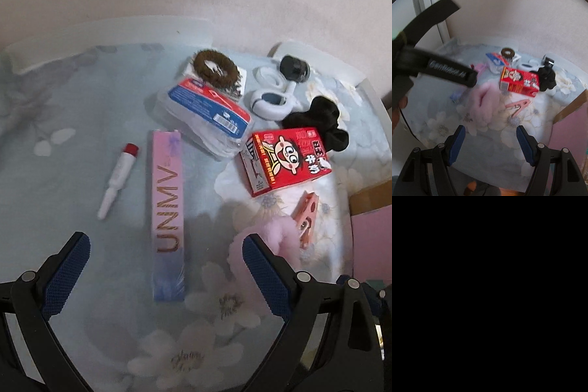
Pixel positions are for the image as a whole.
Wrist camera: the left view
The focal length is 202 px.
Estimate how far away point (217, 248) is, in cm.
13.7
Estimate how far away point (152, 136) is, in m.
0.16
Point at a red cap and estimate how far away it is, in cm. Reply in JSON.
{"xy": [130, 149], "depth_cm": 15.0}
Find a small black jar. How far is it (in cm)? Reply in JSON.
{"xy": [294, 68], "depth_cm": 18.8}
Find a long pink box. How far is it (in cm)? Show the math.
Pixel: (168, 215)
Edges: (149, 216), (183, 216)
Size in the image = 183 − 149 = 34 px
Actual size ≈ 2.3 cm
Distance = focal length × actual size / size in the image = 202 × 2.3 / 34 = 13.7 cm
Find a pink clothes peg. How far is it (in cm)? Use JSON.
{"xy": [307, 218], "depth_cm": 14.1}
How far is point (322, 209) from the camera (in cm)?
15.0
